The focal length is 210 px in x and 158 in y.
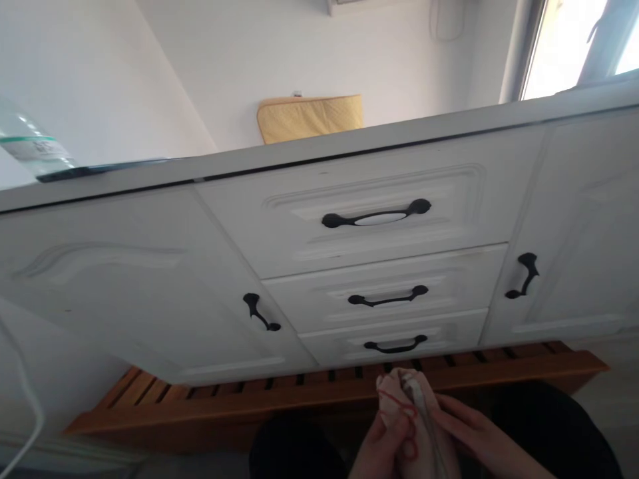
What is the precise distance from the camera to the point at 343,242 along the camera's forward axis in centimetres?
28.9

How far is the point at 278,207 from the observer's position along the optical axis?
0.861ft

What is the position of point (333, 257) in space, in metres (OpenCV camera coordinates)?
(0.022, 0.034, 0.304)

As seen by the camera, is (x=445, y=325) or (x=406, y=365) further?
(x=406, y=365)

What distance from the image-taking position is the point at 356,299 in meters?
0.360

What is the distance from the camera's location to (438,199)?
0.243 meters

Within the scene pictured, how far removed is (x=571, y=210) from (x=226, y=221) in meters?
0.476

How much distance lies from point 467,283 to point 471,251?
96 millimetres

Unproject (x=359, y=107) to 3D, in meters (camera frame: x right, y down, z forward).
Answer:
(0.360, -1.546, 1.759)

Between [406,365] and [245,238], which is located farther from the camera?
[406,365]

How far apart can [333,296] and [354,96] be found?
2.181m

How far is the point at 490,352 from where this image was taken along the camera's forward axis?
0.535 metres

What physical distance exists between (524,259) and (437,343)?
1.135 feet

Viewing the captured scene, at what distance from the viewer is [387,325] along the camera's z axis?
0.428 metres

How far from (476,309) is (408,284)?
196mm

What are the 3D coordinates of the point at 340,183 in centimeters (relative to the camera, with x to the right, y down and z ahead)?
(2.5, -8.6, 23.5)

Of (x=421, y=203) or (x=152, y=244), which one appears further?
(x=152, y=244)

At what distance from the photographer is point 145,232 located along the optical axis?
11.73 inches

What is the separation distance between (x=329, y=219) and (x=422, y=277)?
0.699 ft

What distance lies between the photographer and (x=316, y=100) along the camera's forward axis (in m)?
1.698

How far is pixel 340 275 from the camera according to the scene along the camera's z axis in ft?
1.103

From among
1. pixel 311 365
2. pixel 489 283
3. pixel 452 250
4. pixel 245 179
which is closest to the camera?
pixel 245 179

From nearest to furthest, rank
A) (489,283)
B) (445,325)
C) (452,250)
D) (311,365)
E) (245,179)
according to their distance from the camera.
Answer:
(245,179)
(452,250)
(489,283)
(445,325)
(311,365)
